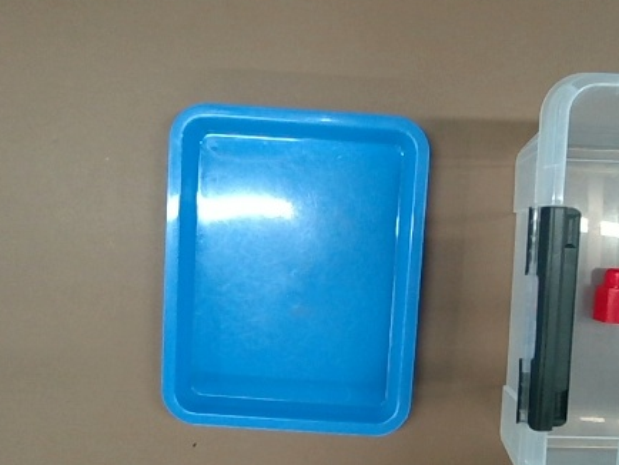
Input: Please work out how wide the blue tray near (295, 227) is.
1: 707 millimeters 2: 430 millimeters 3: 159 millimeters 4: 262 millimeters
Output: 4
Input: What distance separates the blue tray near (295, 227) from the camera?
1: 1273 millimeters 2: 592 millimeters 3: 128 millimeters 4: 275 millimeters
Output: 2
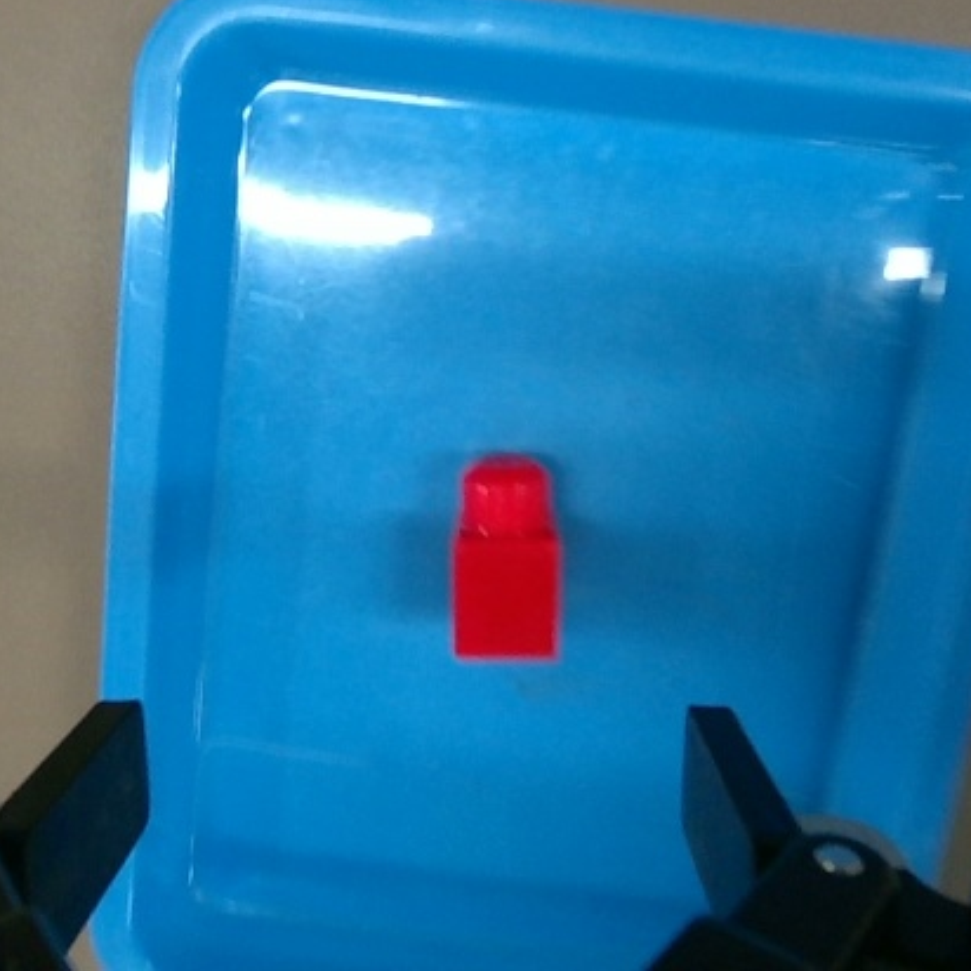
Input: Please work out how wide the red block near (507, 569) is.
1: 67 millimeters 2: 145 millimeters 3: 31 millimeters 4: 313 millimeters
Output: 3
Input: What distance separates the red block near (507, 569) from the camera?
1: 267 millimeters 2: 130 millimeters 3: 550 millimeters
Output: 1
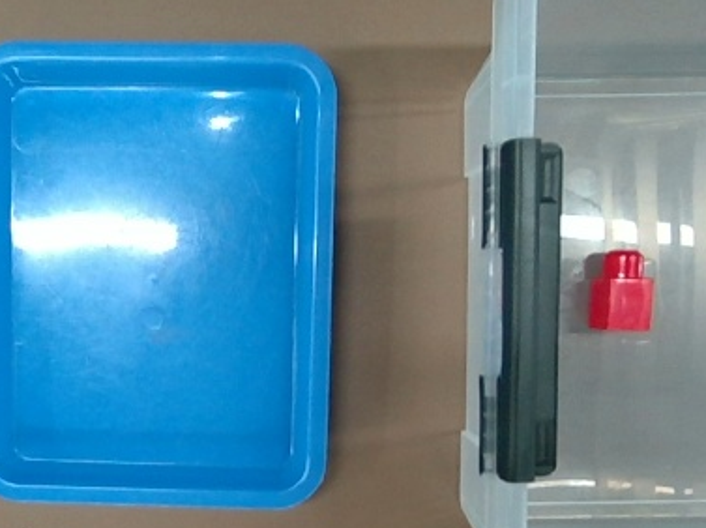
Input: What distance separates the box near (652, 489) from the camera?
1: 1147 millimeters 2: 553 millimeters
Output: 2
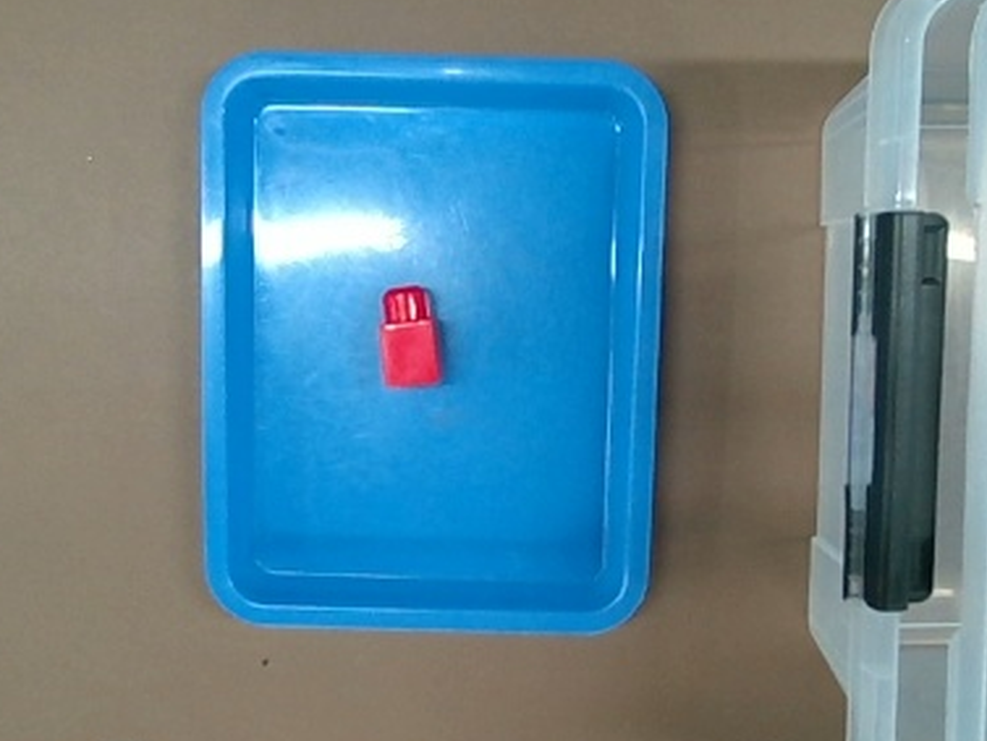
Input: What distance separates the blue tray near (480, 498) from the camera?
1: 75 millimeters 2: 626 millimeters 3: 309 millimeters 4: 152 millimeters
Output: 2
